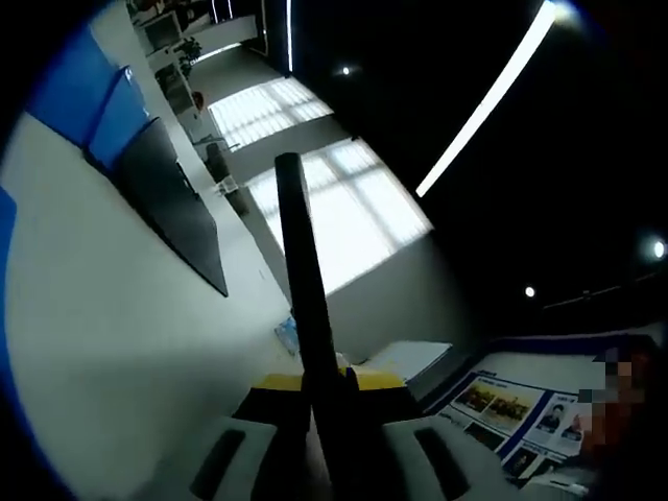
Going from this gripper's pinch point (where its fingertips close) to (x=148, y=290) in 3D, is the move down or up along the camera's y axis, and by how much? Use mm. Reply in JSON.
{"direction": "up", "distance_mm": 25}

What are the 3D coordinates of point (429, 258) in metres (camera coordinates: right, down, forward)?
(1.179, -0.083, 2.481)

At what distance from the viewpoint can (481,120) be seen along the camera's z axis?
1.081 m

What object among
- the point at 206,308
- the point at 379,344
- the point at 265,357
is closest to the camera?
the point at 206,308

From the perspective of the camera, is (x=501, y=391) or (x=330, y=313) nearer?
(x=501, y=391)

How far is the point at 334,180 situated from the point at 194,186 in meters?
2.378

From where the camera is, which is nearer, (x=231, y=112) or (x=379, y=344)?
(x=379, y=344)

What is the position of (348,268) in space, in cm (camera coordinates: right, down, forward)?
(17.7, 3.9, 240.2)

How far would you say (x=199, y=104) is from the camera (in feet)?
7.182

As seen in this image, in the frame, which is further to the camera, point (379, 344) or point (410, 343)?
point (379, 344)

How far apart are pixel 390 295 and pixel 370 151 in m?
2.069

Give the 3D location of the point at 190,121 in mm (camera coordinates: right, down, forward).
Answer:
(-2052, -2086, 2194)

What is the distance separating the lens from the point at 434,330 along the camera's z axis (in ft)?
7.396

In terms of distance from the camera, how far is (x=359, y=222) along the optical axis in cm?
255.4

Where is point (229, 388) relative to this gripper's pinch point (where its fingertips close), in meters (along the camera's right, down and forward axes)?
(-0.118, 0.095, 0.085)

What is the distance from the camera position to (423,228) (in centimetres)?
258.6

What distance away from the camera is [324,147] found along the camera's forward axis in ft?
9.372

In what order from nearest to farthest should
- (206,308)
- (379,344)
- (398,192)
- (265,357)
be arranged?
1. (206,308)
2. (265,357)
3. (379,344)
4. (398,192)

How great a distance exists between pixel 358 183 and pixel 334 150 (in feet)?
2.194

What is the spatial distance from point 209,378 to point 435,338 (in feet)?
8.324

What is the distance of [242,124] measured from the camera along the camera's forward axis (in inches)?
118.49

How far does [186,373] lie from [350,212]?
256.7 cm

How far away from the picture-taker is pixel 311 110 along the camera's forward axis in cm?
314.6

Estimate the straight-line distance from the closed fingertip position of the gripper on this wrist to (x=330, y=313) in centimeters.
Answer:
219.0

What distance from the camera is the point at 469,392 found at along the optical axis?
154.2 centimetres

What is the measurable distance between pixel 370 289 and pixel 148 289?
227.5 cm

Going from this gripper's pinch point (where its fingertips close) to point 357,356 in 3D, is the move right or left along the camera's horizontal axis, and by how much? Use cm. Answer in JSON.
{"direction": "right", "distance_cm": 27.0}
